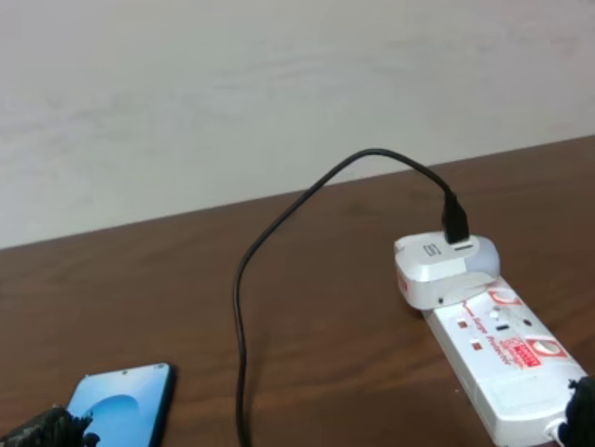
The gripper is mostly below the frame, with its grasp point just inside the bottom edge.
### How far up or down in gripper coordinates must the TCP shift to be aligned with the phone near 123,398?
The gripper should go 15.2 cm down.

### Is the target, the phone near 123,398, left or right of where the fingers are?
Left for the phone near 123,398.

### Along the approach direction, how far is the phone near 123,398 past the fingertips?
19.1 cm more.

